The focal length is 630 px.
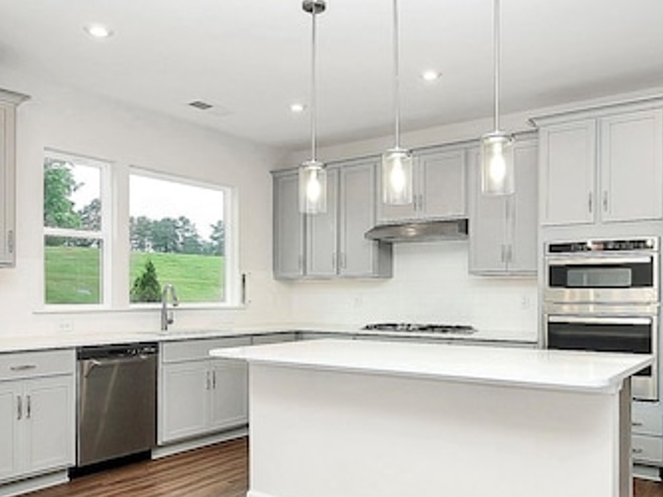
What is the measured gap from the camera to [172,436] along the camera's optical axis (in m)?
4.73

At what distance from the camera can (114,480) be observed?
4.14m

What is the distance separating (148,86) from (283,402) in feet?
8.69

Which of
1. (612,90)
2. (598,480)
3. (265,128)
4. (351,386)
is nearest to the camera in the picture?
(598,480)

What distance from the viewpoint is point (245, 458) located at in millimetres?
4639

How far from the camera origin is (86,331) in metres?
4.89

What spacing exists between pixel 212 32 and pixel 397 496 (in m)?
2.77

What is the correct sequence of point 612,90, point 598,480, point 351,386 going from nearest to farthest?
point 598,480
point 351,386
point 612,90

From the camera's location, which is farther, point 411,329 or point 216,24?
point 411,329

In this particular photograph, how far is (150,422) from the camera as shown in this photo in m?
4.57

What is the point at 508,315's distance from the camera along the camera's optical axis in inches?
207

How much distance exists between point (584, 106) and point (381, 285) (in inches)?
95.7

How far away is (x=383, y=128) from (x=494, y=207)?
4.62 feet

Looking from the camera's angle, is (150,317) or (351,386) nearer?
(351,386)

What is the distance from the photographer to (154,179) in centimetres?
558

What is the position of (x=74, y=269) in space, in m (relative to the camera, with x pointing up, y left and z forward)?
(-0.18, 1.96, 4.94)

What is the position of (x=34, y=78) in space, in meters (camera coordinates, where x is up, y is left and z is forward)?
(1.17, 2.07, 4.68)

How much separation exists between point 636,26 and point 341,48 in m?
1.70

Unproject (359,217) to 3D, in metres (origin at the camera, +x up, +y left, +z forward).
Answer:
(0.27, -0.27, 5.92)

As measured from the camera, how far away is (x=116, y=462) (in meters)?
4.52

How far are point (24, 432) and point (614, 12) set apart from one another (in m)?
4.15

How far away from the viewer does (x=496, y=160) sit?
8.37ft
